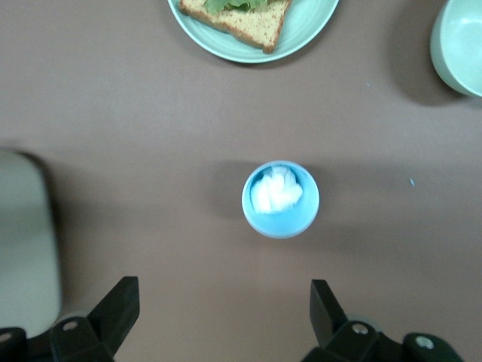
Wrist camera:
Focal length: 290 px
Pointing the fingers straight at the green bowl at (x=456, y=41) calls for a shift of 25 cm to the right and 21 cm up.
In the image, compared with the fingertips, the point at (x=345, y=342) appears lower.
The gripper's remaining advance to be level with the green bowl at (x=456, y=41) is 18 cm.
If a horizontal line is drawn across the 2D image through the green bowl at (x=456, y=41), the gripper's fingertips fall below it.
